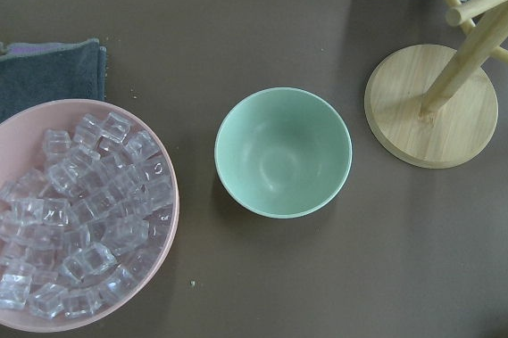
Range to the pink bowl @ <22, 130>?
15.1 inches.
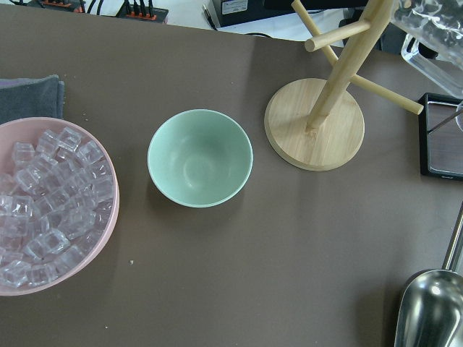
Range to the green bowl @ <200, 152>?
18.6 inches.
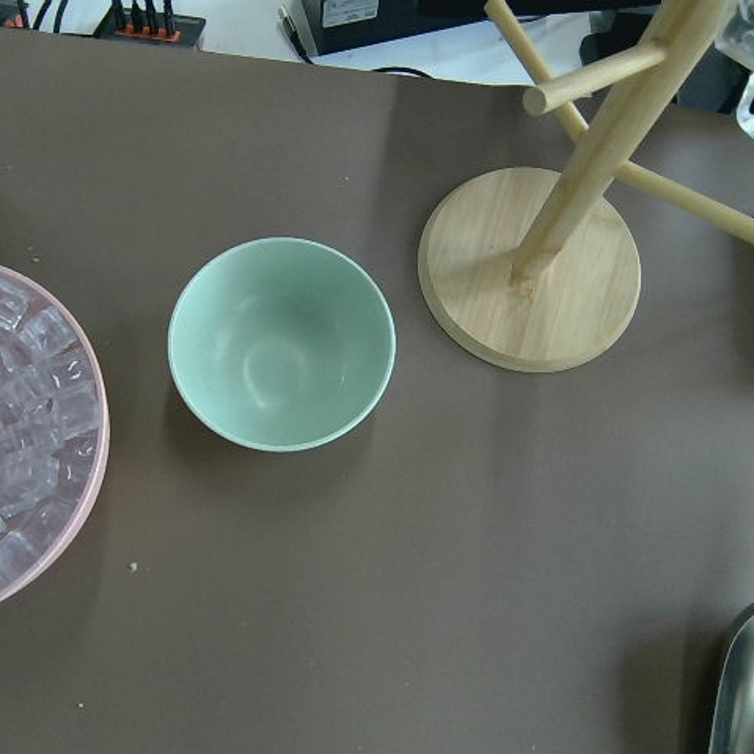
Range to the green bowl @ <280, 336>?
18.7 inches.
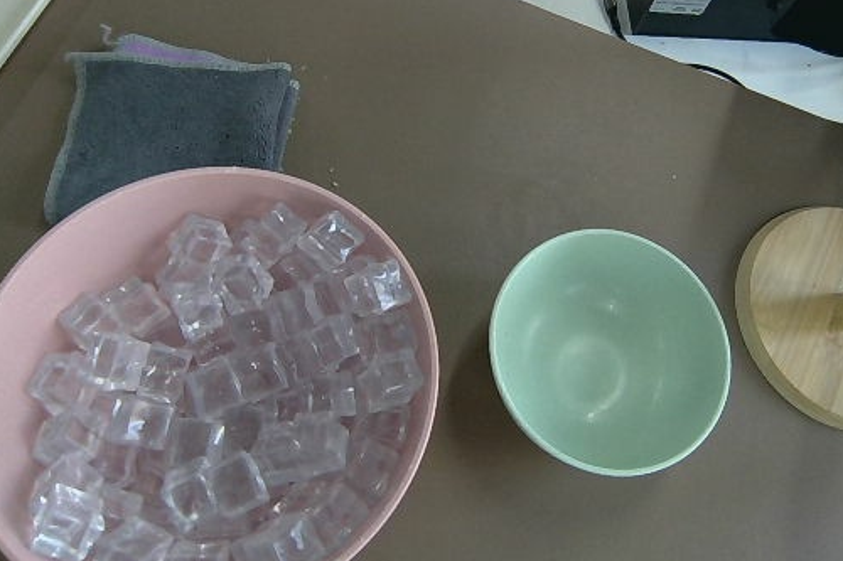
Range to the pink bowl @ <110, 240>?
14.9 inches.
